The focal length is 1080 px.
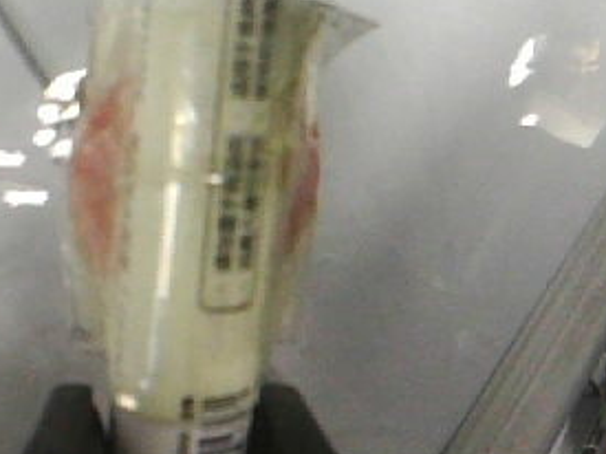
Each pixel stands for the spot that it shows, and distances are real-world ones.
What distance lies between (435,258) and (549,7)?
9.8 cm

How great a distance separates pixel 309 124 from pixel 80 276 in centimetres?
3.2

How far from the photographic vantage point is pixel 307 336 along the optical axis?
21.5 cm

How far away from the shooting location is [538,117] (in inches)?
11.50

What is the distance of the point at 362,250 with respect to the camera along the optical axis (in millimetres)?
232

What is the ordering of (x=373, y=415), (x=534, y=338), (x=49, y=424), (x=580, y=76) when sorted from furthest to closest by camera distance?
(x=580, y=76)
(x=534, y=338)
(x=373, y=415)
(x=49, y=424)

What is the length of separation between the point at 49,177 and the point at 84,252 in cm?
6.4

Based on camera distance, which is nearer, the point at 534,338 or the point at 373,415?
the point at 373,415

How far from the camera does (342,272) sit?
22.6cm

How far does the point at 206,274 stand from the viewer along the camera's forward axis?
103 mm

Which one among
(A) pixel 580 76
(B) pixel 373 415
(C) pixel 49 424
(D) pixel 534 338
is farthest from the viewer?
(A) pixel 580 76

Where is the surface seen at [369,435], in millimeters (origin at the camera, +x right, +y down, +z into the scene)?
(13, 41, 221)

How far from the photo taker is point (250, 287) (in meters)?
0.105

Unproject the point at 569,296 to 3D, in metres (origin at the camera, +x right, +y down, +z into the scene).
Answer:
(0.064, 0.016, 0.276)

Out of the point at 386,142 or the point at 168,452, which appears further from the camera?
the point at 386,142

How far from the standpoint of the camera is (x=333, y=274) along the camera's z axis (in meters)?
0.224

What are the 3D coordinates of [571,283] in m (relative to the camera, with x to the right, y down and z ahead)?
(0.065, 0.013, 0.278)

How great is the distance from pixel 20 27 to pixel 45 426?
0.099 meters

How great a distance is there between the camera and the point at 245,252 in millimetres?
104

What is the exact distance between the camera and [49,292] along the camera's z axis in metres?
0.174

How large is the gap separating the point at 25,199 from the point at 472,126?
0.131 metres
